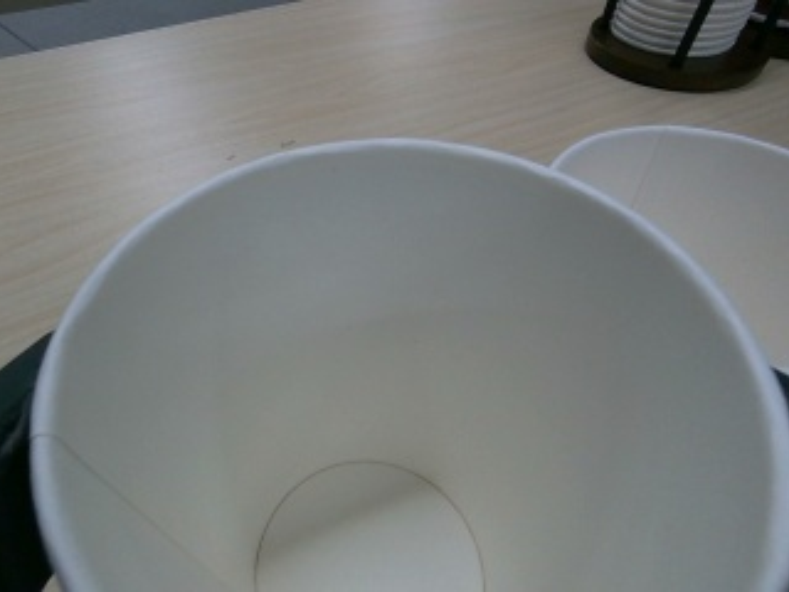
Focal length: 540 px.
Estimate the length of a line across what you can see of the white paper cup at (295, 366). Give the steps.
True span ≈ 8.7 cm
Edges: (43, 366), (765, 366)
Span in the image = 765 - 43 = 722 px
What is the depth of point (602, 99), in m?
0.322
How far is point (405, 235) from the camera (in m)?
0.100
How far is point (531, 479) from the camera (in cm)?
10.6
